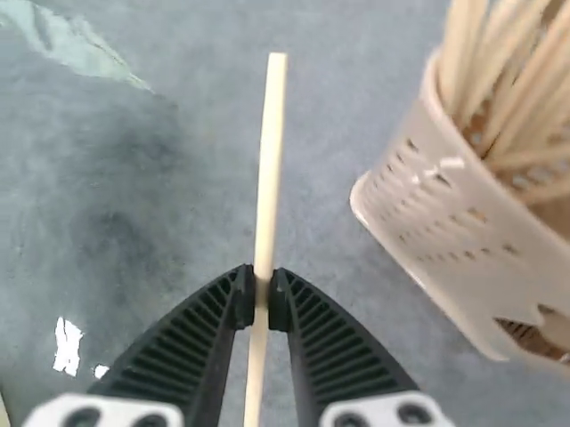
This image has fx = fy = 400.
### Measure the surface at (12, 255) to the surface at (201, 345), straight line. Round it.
24 cm

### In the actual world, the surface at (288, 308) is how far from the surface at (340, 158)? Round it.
18 cm

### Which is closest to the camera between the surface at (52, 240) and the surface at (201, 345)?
the surface at (201, 345)

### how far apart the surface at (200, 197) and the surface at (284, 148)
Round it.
7 cm

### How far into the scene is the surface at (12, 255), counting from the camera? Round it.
27 cm

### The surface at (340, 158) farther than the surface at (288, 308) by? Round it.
16 cm

